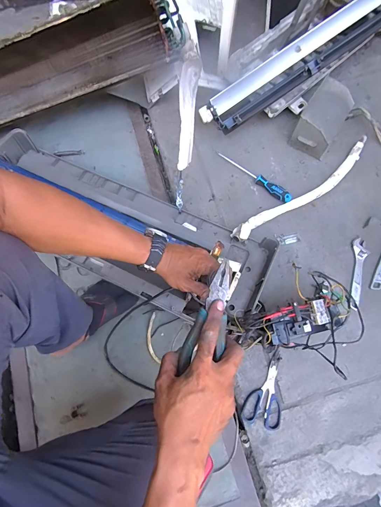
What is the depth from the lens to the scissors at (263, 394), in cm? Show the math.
Opposite edges: (275, 347), (275, 430)
True size parallel to the image plane ≈ 19.9 cm
Size in pixels = 430 - 347 = 83 px
Focal length ≈ 270 px
Depth = focal length * true size / size in pixels = 270 * 19.9 / 83 = 64.7 cm
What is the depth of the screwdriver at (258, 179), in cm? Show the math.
Opposite edges: (218, 152), (290, 200)
True size parallel to the image plane ≈ 25.0 cm
Size in pixels = sqrt((290 - 218)^2 + (200 - 152)^2) = 87 px
Depth = focal length * true size / size in pixels = 270 * 25.0 / 87 = 77.6 cm
